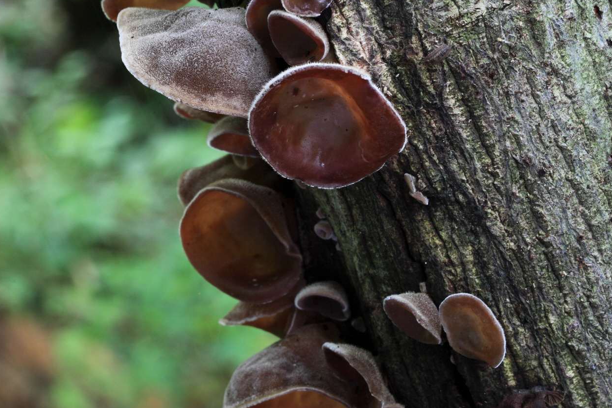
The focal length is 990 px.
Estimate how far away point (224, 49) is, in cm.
25.0
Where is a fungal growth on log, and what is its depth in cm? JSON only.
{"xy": [473, 329], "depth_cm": 25.0}
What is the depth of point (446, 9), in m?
0.24
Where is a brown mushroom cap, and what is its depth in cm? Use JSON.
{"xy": [325, 126], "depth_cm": 24.4}
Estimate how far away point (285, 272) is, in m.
0.29
